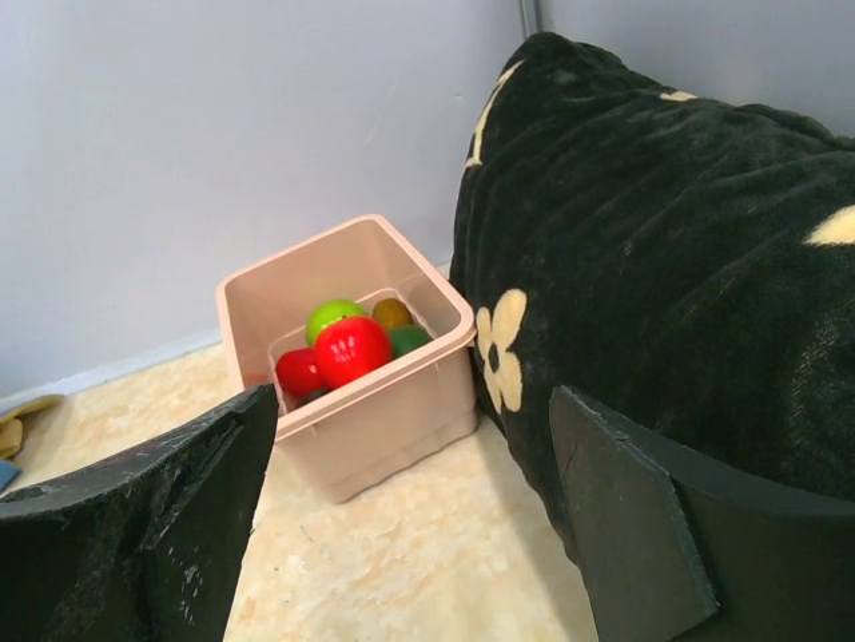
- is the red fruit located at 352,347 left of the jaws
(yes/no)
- Yes.
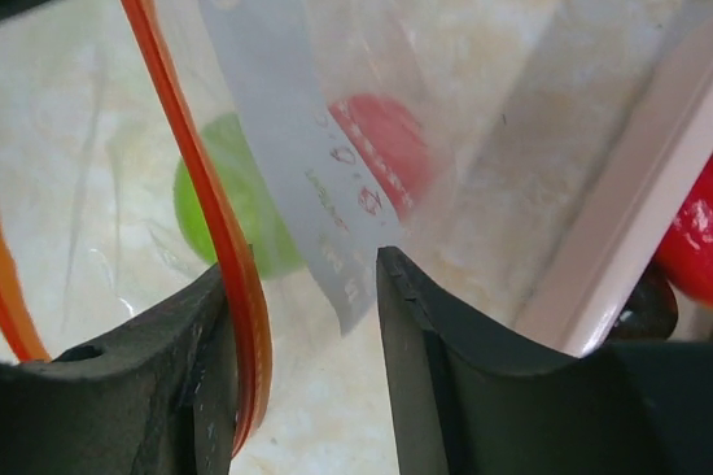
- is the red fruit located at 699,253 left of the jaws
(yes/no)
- No.
